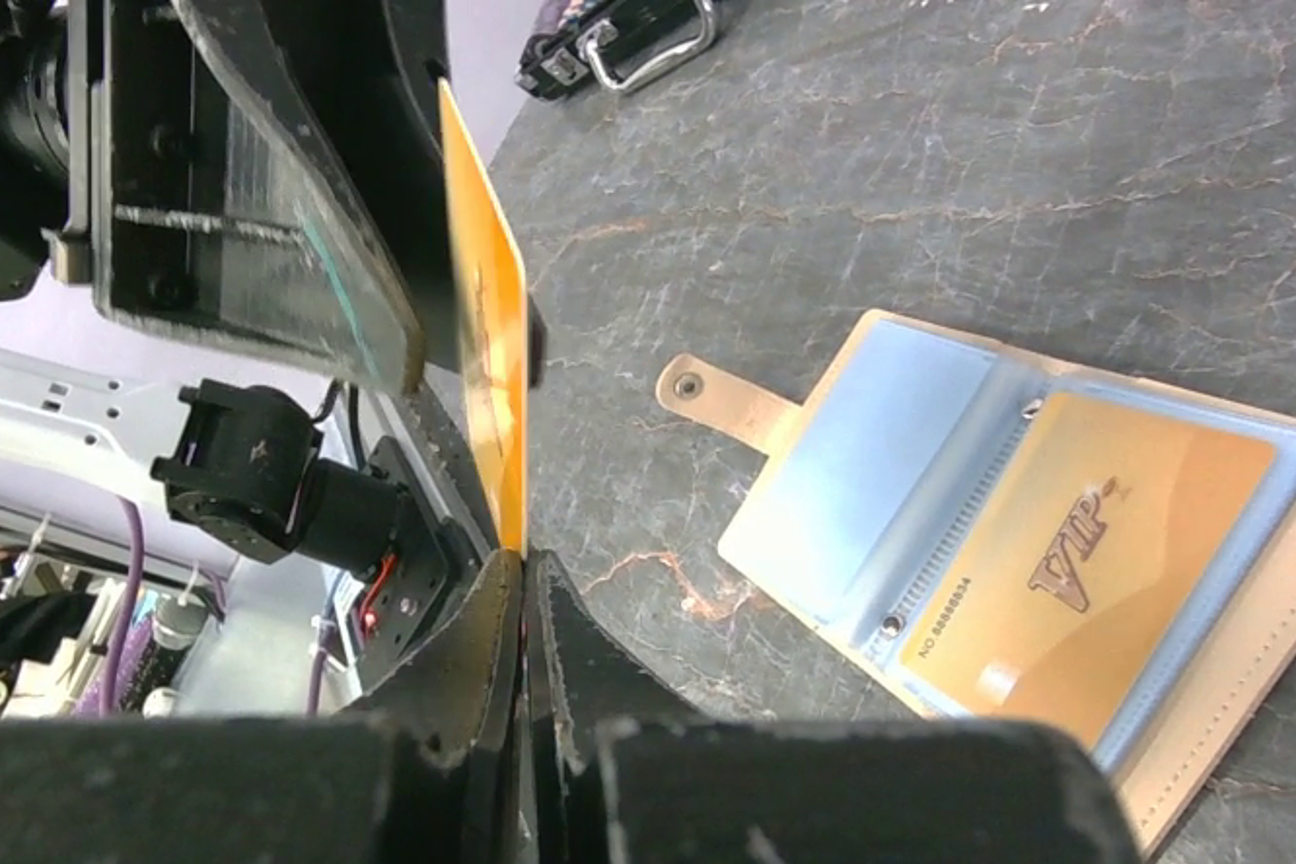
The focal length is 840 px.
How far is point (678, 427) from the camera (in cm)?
36.6
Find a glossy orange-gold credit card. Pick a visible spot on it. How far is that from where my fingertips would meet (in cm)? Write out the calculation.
Where the fingertips would meet: pixel (526, 567), depth ~ 14.9 cm
Glossy orange-gold credit card: pixel (1123, 491), depth ~ 20.1 cm
Ahead = object depth - fingertip depth = 20.1 - 14.9 = 5.2 cm
Right of the fingertips ~ 14.4 cm
Down from the fingertips ~ -1.2 cm
Straight-line distance = sqrt(ahead**2 + right**2 + down**2) = sqrt(5.2**2 + 14.4**2 + (-1.2)**2) = 15.4 cm
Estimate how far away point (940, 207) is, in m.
0.292
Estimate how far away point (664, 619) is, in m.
0.327
